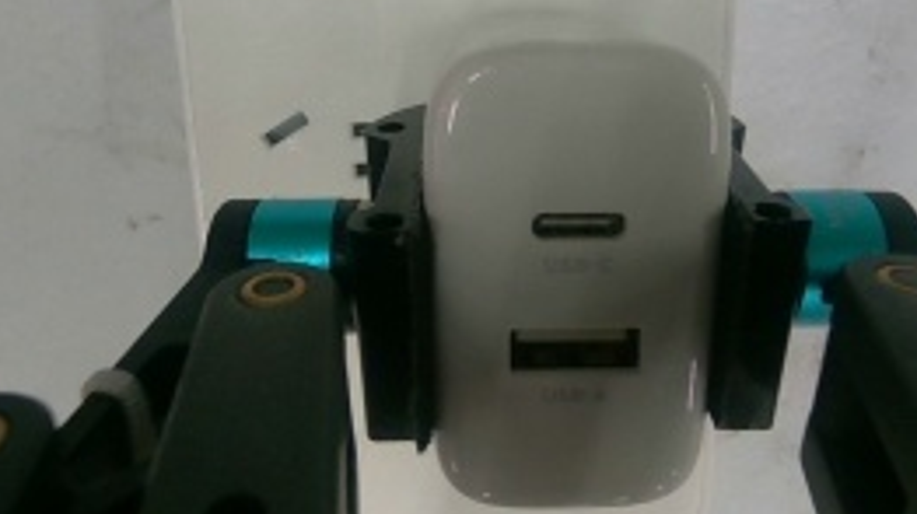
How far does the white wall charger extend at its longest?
2.3 inches
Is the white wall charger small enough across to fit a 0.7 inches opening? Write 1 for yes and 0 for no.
0
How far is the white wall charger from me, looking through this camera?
3.4 inches
